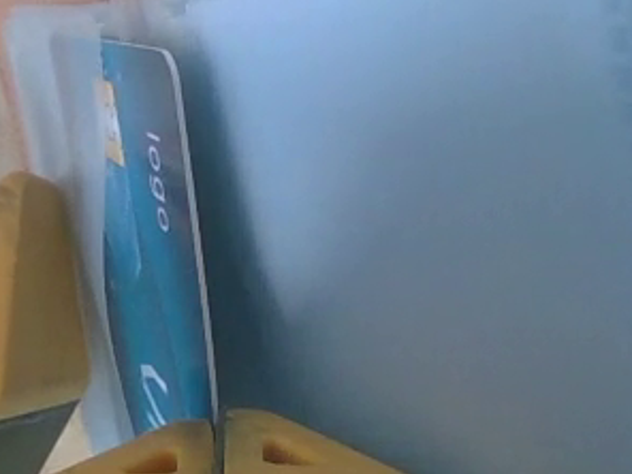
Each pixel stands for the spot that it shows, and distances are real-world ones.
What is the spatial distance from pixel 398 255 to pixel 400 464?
2.2 cm

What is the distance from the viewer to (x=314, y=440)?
86 mm

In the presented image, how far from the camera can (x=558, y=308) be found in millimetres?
64

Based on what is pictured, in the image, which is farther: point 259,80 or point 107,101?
point 107,101

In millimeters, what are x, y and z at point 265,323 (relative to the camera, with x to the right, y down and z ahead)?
(-6, 10, 96)

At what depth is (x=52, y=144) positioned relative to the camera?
0.13 metres

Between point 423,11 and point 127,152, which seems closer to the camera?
point 423,11

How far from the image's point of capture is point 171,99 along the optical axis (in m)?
0.09

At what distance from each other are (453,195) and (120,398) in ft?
0.25

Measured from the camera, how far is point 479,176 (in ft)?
0.21

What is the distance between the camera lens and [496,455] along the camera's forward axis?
7.4 centimetres

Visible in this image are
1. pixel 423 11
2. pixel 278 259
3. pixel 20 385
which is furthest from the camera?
pixel 20 385

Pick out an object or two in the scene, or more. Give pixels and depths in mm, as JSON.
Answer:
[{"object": "blue credit card", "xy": [152, 265], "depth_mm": 102}]

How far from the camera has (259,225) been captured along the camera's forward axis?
0.295 feet

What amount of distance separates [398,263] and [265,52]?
2.4 centimetres

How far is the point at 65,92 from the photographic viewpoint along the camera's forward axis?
118mm

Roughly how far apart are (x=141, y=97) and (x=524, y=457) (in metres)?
0.05

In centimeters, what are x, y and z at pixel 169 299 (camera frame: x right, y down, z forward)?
(-1.7, 0.7, 10.0)
